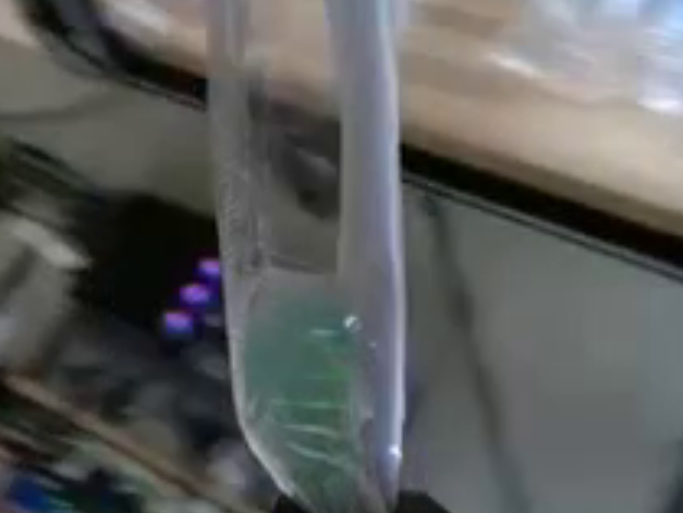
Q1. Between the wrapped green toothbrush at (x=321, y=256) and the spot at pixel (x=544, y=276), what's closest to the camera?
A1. The wrapped green toothbrush at (x=321, y=256) is nearer.

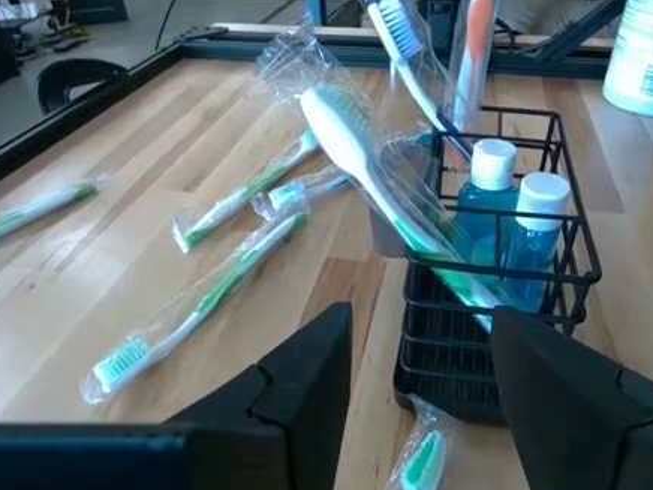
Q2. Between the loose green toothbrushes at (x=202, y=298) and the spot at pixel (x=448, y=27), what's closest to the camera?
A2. The loose green toothbrushes at (x=202, y=298) is nearer.

